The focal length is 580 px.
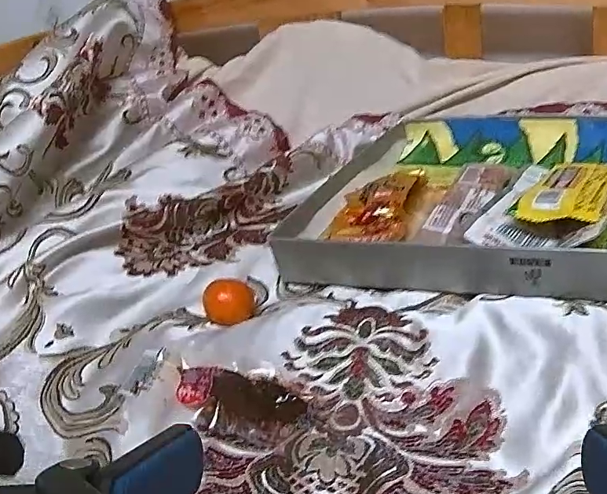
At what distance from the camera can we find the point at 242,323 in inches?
14.03

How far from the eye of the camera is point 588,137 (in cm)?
47.9

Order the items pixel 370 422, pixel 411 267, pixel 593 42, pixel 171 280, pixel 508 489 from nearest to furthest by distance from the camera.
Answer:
pixel 508 489 → pixel 370 422 → pixel 411 267 → pixel 171 280 → pixel 593 42

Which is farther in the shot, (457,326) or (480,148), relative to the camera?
(480,148)

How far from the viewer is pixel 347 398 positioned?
289 mm

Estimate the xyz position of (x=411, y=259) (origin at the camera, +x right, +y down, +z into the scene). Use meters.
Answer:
(0.065, 0.008, 0.351)

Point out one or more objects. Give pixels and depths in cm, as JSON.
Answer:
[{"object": "small orange", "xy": [229, 300], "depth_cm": 36.8}, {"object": "grey tray", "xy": [543, 270], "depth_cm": 30.4}, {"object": "red label", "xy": [245, 403], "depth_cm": 29.3}, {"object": "small silvery wrapper", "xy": [144, 373], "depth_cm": 32.5}]

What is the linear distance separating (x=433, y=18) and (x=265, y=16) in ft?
0.77

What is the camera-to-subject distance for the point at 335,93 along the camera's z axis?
2.199 feet

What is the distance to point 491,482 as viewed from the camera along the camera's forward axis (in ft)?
0.72

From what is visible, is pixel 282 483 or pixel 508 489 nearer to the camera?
pixel 508 489

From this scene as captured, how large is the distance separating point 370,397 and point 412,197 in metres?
0.18

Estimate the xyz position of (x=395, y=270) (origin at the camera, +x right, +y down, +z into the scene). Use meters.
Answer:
(0.057, 0.015, 0.362)

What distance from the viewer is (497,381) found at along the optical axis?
0.27 meters

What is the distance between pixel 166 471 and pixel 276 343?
212mm

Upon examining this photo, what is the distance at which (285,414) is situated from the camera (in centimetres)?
28.4

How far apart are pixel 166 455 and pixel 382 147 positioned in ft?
1.54

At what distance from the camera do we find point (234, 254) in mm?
450
